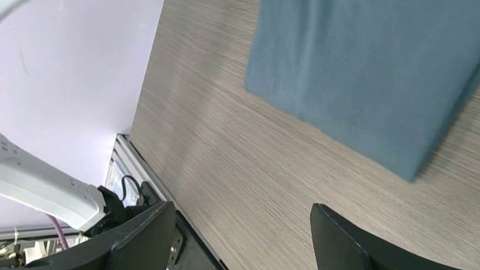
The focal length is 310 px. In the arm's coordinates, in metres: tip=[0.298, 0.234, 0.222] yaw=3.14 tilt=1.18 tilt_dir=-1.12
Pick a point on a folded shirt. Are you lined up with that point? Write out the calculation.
Folded shirt: pixel (374, 57)
Where the gripper would land if lowered vertically: (404, 206)
Gap right in the image ≈ -0.019 m
Gap up in the image ≈ 0.148 m
Image right, in the arm's axes = (cos(yaw), sin(yaw)) = (cos(3.14), sin(3.14)) = (-1.000, 0.002)
Image up, in the arm's axes = (-sin(yaw), cos(yaw)) = (-0.002, -1.000)
Move = gap right × image right + gap up × image up = -0.019 × (-1.000, 0.002) + 0.148 × (-0.002, -1.000) = (0.019, -0.148) m
New position = tip + move = (0.298, 0.234) + (0.019, -0.148) = (0.317, 0.086) m
Distance to move = √(0.019² + (-0.148)²) = 0.149 m
Lined up (within 0.02 m)? 0.149 ≥ 0.02, so no
